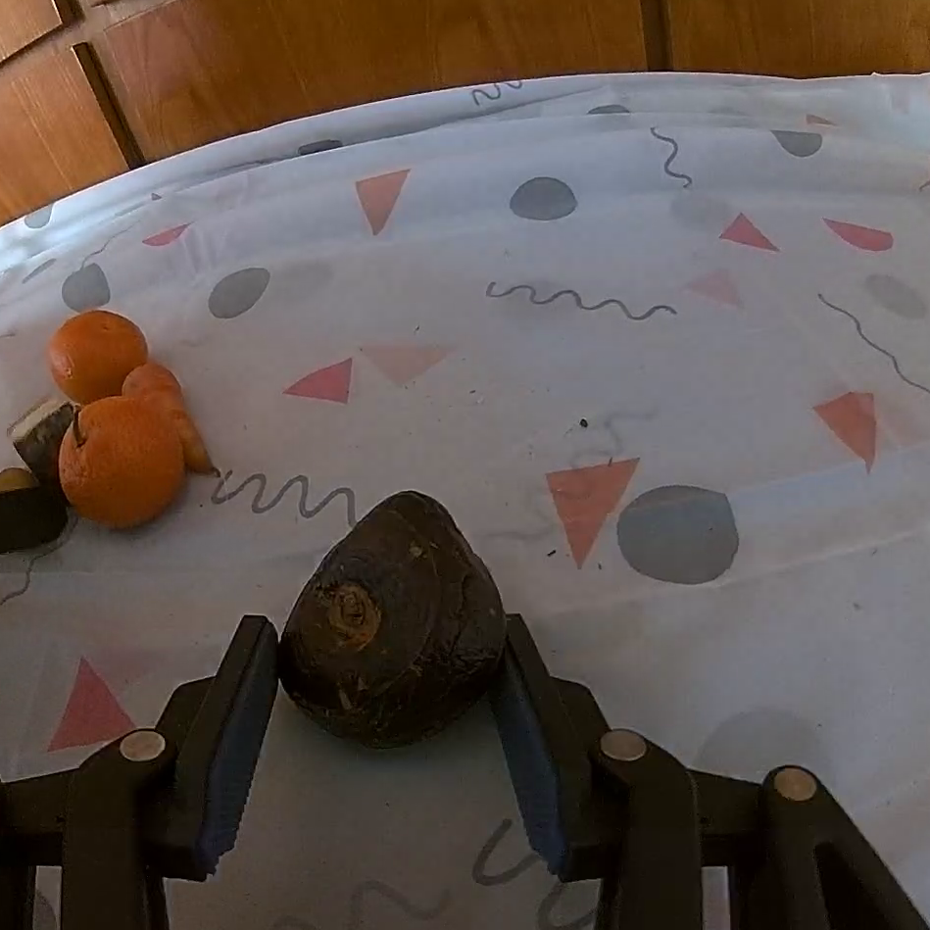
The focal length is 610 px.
<question>To grasp the dark root vegetable, what opening width is needed? No need to be exact.</question>
<answer>4 centimeters</answer>
<question>Depth estimate for the dark root vegetable, please. No need to be exact.</question>
<answer>10 centimeters</answer>
